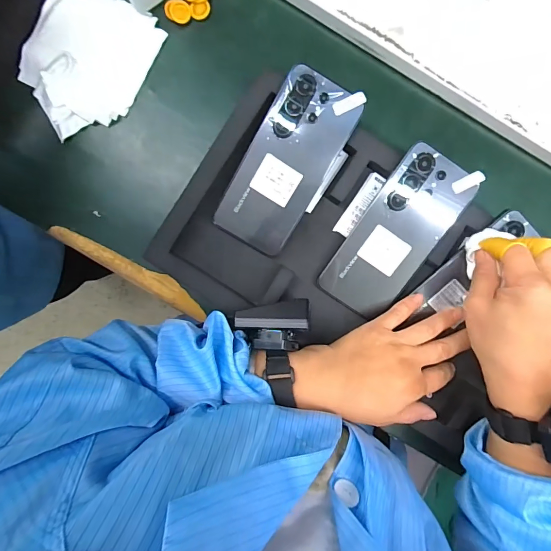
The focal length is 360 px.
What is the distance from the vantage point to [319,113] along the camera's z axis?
1.103 ft

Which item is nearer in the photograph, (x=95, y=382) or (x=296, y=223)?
(x=95, y=382)

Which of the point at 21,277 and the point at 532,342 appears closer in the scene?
the point at 532,342

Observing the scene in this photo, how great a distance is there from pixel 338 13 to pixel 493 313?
0.316 m

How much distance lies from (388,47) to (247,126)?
0.162 meters

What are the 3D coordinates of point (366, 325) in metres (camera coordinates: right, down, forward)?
(0.087, 0.049, 0.350)

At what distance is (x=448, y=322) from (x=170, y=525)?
29.0cm

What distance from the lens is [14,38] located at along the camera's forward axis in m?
0.349

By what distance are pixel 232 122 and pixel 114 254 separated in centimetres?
18.4

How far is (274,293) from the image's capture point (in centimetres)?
35.6

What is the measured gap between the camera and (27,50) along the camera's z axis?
358mm

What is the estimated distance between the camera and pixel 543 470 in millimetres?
294

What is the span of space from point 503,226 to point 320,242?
0.575ft

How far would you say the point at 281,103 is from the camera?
0.338 m

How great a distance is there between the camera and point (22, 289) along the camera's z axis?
0.571 m

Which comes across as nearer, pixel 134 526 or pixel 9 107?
pixel 134 526

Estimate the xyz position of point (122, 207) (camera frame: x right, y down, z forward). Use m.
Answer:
(-0.165, -0.074, 0.391)

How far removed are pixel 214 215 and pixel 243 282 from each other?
0.072 meters

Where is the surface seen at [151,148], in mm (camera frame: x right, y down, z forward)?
(-131, -133, 382)

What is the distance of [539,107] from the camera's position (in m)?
0.364

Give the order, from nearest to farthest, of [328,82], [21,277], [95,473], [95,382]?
[95,473], [95,382], [328,82], [21,277]

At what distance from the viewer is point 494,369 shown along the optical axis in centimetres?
30.2

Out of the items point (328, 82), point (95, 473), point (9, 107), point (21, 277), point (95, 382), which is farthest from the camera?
point (21, 277)
